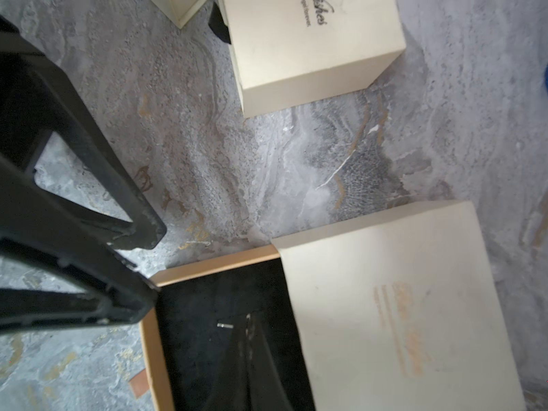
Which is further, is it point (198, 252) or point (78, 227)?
point (198, 252)

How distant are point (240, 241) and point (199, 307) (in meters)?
0.040

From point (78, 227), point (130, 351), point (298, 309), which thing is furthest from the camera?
point (130, 351)

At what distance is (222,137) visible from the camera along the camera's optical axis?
13.8cm

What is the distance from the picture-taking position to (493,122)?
0.156 m

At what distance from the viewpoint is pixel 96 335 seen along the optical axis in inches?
5.02

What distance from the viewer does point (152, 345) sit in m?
0.108

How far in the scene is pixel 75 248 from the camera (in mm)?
56

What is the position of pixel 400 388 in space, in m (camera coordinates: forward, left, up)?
(0.110, -0.055, -0.075)

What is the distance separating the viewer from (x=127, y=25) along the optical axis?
13.3cm

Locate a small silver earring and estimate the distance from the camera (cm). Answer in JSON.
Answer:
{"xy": [224, 326], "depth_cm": 12.1}

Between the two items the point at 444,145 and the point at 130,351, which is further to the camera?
the point at 444,145

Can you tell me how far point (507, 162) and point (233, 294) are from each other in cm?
18.0

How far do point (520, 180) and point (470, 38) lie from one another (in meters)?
0.087

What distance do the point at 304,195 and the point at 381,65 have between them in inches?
2.88

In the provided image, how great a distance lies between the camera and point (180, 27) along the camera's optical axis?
0.448ft

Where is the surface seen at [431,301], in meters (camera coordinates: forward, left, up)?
(0.112, -0.069, -0.040)

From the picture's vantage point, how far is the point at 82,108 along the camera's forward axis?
0.270 ft
